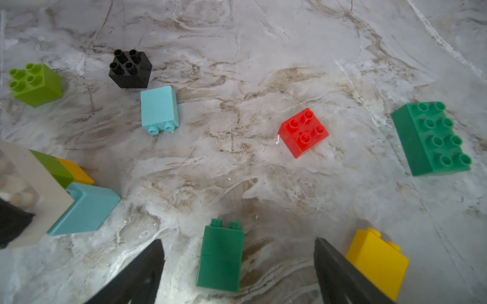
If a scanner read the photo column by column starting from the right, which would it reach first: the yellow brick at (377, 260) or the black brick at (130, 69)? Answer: the yellow brick
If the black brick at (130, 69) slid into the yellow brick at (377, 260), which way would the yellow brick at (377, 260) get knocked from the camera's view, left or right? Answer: right
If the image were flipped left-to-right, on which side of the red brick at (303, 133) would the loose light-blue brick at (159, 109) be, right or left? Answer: right
